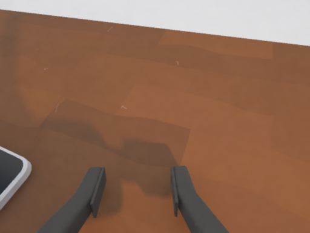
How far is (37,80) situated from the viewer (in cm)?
20.7

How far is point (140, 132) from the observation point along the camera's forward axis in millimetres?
156

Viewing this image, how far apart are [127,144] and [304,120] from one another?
138mm

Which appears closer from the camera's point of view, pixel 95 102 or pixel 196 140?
pixel 196 140

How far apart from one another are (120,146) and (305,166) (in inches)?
5.03

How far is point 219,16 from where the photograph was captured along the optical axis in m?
2.18

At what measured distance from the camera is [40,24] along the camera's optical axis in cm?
29.2

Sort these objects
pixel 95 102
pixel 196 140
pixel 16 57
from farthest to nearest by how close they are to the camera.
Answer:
pixel 16 57 → pixel 95 102 → pixel 196 140

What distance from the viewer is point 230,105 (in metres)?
0.17

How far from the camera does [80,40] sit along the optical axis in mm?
254

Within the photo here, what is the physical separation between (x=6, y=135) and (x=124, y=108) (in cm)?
10.1

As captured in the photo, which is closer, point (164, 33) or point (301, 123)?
point (301, 123)

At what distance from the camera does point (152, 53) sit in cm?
22.2

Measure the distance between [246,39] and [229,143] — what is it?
0.14 m

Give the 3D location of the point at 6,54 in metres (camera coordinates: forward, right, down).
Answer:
(0.246, -0.186, -0.078)

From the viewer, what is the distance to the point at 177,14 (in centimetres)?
228.7

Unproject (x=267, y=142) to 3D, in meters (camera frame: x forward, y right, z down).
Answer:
(0.142, 0.082, 0.019)

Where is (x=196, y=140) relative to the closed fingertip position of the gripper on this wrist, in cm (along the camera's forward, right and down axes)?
(2.1, 4.2, -1.8)

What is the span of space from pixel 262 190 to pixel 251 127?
1.88 inches

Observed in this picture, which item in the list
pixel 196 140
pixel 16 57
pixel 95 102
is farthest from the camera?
pixel 16 57

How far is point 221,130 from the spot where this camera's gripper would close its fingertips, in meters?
0.07

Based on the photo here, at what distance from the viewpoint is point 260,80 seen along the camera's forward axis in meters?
0.18

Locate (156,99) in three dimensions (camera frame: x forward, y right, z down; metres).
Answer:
(0.177, 0.001, -0.016)

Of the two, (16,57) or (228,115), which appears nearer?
(228,115)

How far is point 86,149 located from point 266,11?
2.69 metres

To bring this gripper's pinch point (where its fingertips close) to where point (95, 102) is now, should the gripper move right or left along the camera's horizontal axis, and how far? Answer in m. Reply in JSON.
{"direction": "left", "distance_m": 0.044}
